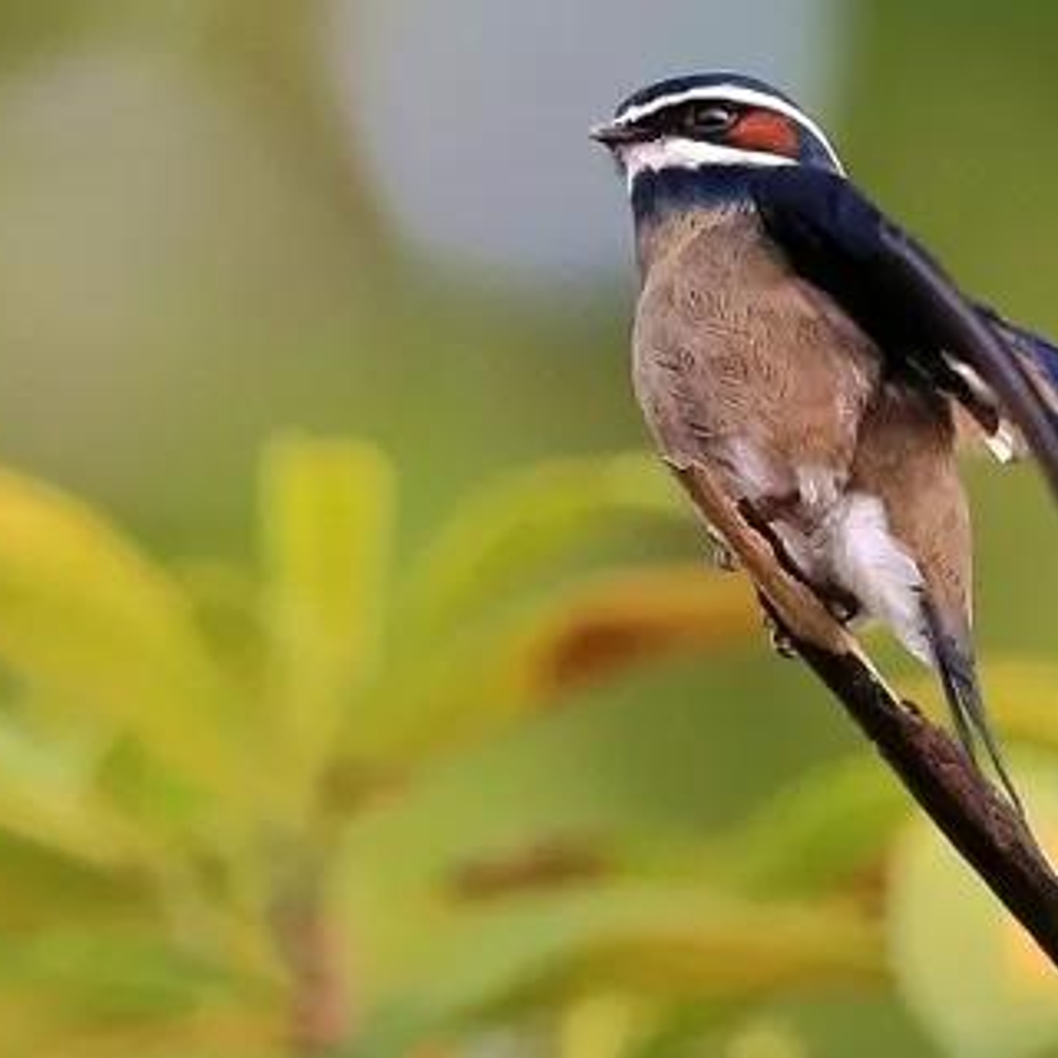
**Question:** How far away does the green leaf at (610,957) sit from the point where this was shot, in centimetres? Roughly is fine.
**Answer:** 85

